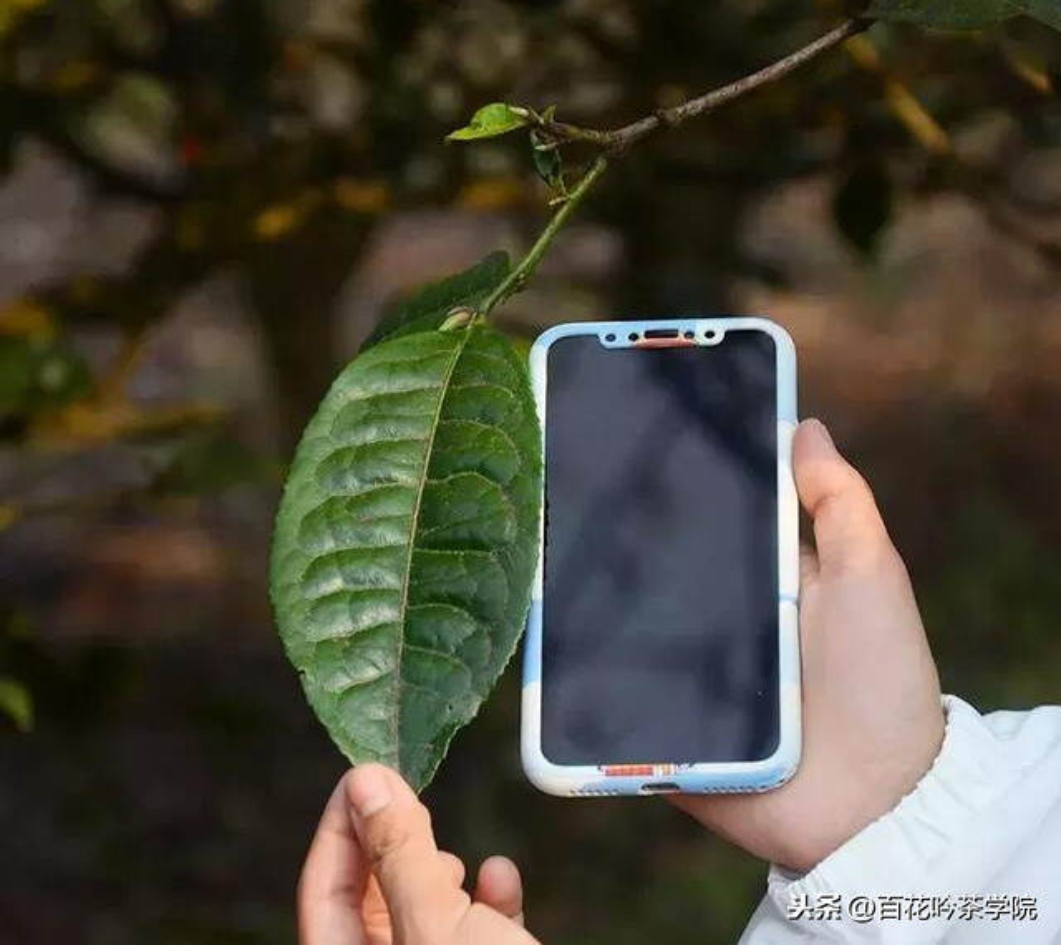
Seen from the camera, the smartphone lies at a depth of 36 in.
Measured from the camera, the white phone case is 35 in away.
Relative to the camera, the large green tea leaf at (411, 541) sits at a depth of 29 in.
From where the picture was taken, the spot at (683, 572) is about 36 in away.
